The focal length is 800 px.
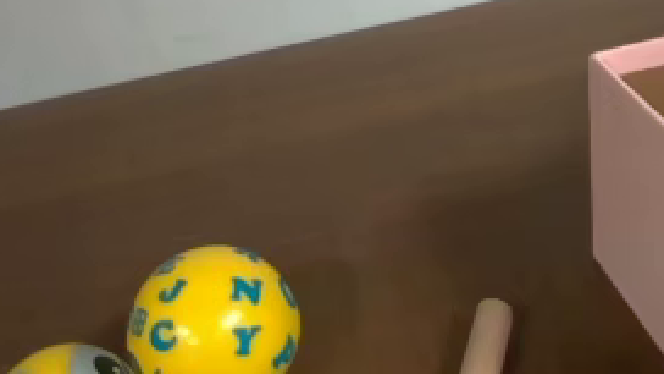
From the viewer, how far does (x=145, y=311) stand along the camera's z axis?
297 millimetres

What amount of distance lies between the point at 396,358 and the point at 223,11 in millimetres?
347

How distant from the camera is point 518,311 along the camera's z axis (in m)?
0.34

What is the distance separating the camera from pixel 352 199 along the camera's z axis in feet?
1.42

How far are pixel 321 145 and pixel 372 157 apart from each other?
0.04 m

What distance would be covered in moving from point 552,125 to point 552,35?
124 millimetres

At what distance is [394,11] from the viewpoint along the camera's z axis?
24.12 inches

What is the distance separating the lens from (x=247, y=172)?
0.47 meters

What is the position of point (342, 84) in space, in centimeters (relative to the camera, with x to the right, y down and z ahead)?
(0.8, -7.2, 54.9)

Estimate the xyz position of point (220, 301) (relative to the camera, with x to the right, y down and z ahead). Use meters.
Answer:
(-0.039, 0.041, 0.291)

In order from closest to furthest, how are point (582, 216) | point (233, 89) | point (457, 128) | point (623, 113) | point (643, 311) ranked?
point (623, 113) < point (643, 311) < point (582, 216) < point (457, 128) < point (233, 89)

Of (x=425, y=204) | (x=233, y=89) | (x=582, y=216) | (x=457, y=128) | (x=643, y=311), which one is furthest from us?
(x=233, y=89)

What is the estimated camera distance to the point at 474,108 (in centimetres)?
48.8

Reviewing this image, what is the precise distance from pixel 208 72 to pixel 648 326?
0.39 metres

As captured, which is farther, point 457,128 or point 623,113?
point 457,128

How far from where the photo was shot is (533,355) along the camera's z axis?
0.32m

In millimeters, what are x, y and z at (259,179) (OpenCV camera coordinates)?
(-41, -5, 465)

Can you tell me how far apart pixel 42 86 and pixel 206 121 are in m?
0.15

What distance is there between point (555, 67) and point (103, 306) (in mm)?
315

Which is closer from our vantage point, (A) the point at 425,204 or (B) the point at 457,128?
(A) the point at 425,204

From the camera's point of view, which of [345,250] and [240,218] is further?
[240,218]

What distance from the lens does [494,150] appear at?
44.8 centimetres

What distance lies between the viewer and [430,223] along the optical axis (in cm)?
40.4
